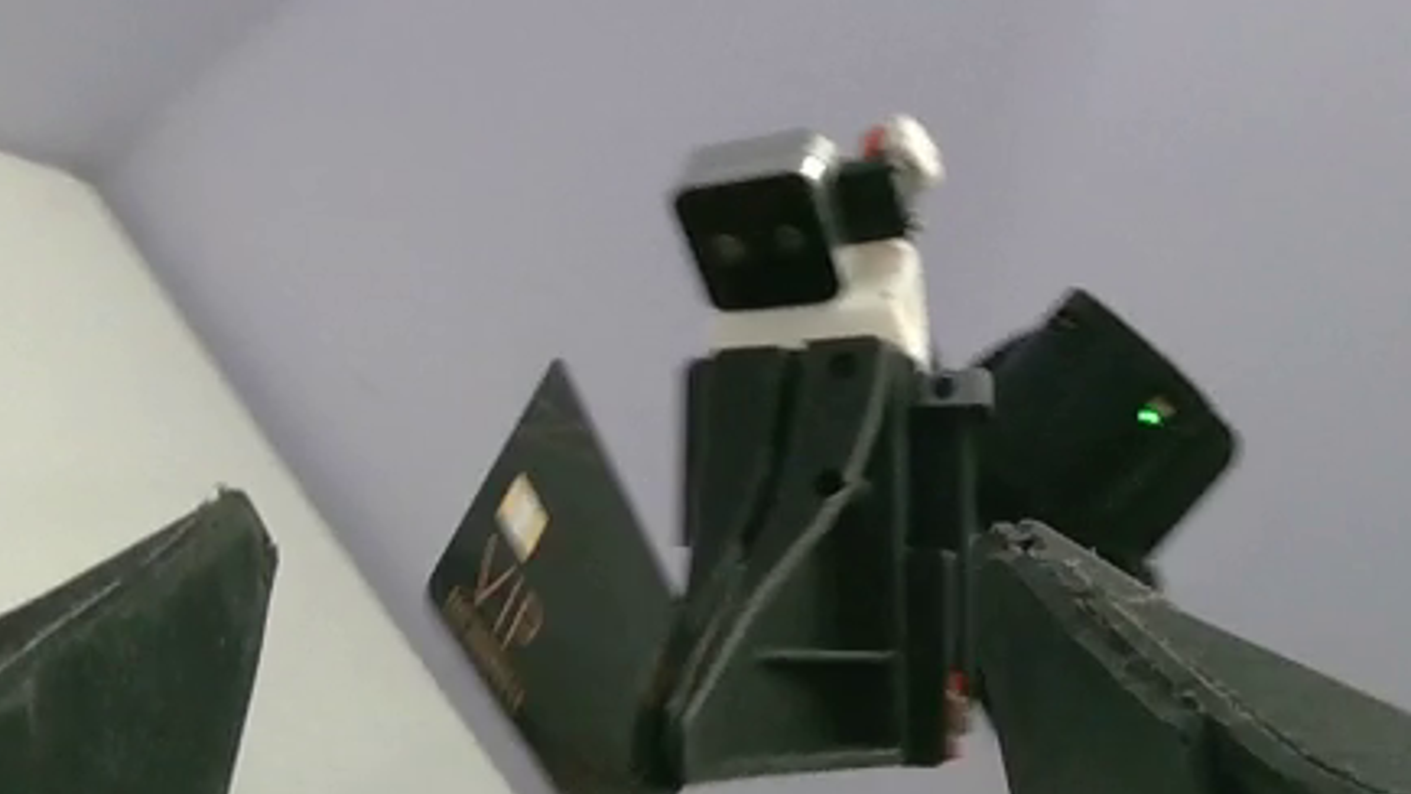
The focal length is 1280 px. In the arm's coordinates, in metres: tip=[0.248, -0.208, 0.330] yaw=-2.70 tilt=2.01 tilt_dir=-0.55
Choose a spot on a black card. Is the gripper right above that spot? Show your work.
Black card: pixel (551, 587)
Spot straight below the gripper: below the image
Error right in the image ≈ 0.008 m
Error up in the image ≈ 0.059 m
Image right, in the arm's axes = (cos(yaw), sin(yaw)) = (cos(-2.70), sin(-2.70)) = (-0.904, -0.427)
Image up, in the arm's axes = (-sin(yaw), cos(yaw)) = (0.427, -0.904)
Move = error right × image right + error up × image up = 0.008 × (-0.904, -0.427) + 0.059 × (0.427, -0.904) = (0.018, -0.057) m
New position = tip + move = (0.248, -0.208) + (0.018, -0.057) = (0.266, -0.265) m
Length of the move = √(0.018² + (-0.057)²) = 0.060 m
Lined up (within 0.02 m)? 0.060 ≥ 0.02, so no
